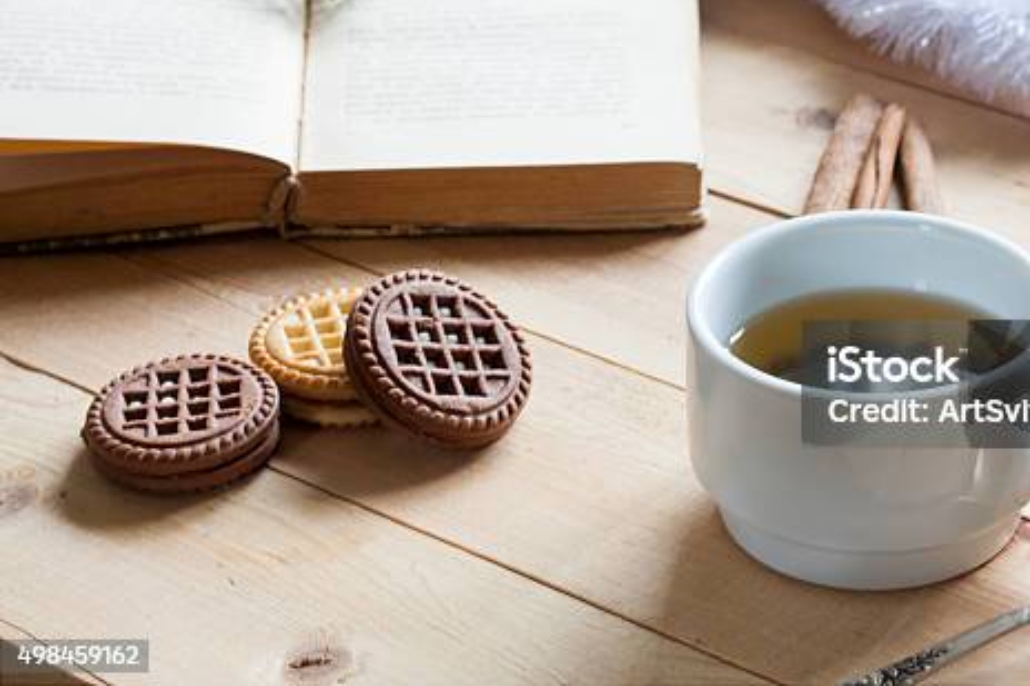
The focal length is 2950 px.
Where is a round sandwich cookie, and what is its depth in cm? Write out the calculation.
Pixel: (183, 425)
Edges: (81, 436), (278, 409)
Size in the image = sqrt((278 - 81)^2 + (436 - 409)^2) = 199 px
Physical size: about 5.0 cm
Depth = focal length * physical size / size in the image = 2950 * 5.0 / 199 = 74.1 cm
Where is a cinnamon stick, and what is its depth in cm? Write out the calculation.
Pixel: (844, 156)
Edges: (818, 212), (869, 98)
Size in the image = sqrt((869 - 818)^2 + (212 - 98)^2) = 125 px
Physical size: about 3.7 cm
Depth = focal length * physical size / size in the image = 2950 * 3.7 / 125 = 87.3 cm
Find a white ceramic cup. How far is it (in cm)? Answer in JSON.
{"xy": [857, 478], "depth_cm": 67.6}
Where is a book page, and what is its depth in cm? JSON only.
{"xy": [513, 36], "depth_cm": 89.3}
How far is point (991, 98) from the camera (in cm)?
91.8
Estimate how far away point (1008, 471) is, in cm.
68.6
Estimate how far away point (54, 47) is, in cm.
85.6
